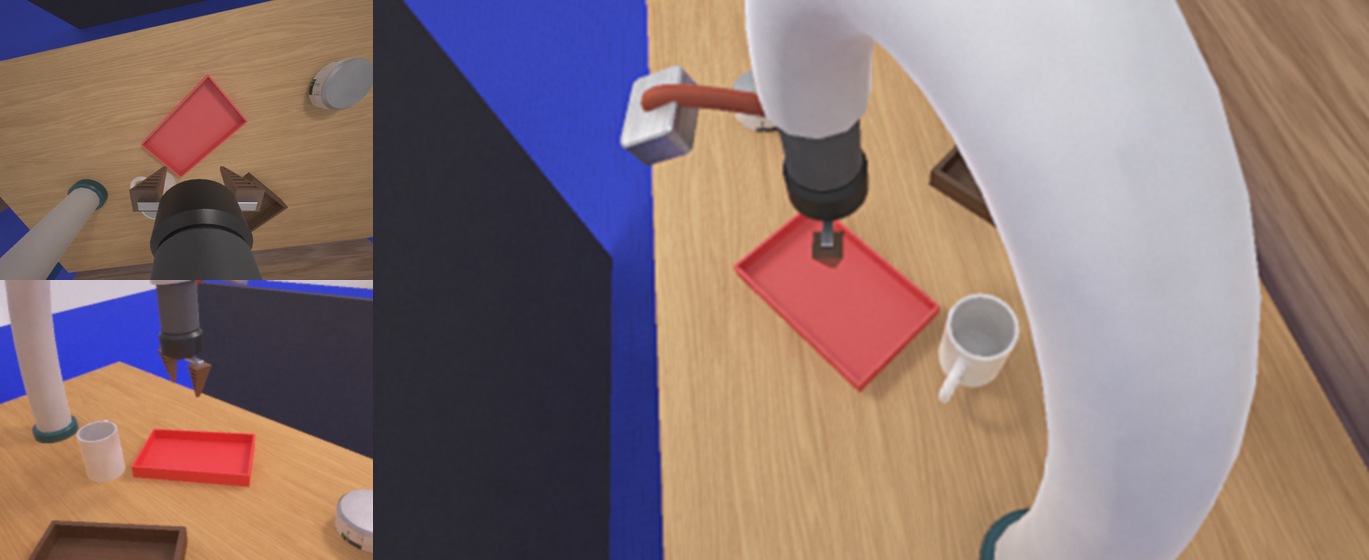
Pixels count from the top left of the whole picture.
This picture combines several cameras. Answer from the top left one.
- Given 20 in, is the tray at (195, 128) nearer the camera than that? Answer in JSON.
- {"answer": true}
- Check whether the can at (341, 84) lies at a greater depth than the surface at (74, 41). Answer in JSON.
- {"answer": false}
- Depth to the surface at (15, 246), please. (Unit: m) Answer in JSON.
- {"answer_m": 0.200}
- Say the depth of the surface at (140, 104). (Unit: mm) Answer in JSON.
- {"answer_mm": 269}
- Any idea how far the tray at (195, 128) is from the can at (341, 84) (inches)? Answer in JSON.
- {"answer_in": 10.4}
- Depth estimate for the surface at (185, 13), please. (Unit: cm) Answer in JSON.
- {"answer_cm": 74.8}
